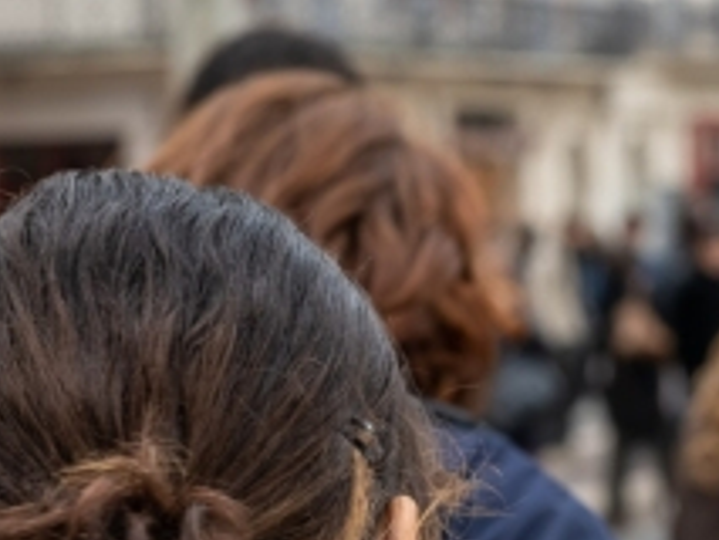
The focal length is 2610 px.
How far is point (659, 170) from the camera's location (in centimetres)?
4337

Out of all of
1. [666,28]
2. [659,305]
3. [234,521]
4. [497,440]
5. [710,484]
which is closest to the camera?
[234,521]

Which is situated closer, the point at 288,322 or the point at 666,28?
the point at 288,322

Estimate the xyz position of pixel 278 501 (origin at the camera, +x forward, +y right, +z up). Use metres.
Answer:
(1.47, -0.05, -0.13)

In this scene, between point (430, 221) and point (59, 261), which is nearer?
point (59, 261)

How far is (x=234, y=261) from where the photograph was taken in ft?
4.97

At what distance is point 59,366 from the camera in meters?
1.46

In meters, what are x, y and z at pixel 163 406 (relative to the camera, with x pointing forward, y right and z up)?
(1.44, -0.11, -0.08)

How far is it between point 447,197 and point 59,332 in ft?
4.20

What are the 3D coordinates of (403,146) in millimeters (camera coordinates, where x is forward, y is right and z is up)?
(2722, 46, 128)

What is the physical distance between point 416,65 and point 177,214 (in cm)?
3543

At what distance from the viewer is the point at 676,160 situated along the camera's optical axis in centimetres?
4387

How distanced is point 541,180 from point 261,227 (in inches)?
1538

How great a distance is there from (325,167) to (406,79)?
3435 cm

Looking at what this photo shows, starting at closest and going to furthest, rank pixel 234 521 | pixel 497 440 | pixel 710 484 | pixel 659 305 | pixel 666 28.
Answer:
pixel 234 521
pixel 497 440
pixel 710 484
pixel 659 305
pixel 666 28

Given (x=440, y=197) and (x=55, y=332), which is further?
(x=440, y=197)

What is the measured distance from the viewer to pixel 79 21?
3276 cm

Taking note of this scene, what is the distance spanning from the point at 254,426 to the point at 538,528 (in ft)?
2.96

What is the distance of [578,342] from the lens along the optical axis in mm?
18380

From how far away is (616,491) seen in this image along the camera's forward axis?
14.4m

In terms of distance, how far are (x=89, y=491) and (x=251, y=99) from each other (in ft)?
4.68

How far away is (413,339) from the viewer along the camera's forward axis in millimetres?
2607

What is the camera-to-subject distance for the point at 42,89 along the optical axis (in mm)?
33138
